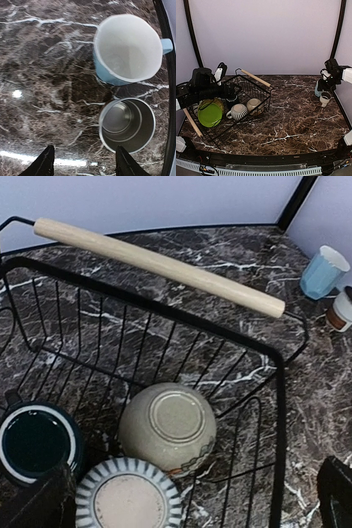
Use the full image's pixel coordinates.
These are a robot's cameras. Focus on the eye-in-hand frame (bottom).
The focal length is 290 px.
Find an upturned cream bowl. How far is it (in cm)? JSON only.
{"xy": [169, 425], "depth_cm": 27.4}
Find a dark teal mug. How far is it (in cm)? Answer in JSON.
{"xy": [36, 442], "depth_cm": 20.4}
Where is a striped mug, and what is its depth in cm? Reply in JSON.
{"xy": [128, 496], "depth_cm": 20.7}
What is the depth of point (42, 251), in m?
0.48
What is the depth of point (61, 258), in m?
0.48
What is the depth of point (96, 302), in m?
0.45
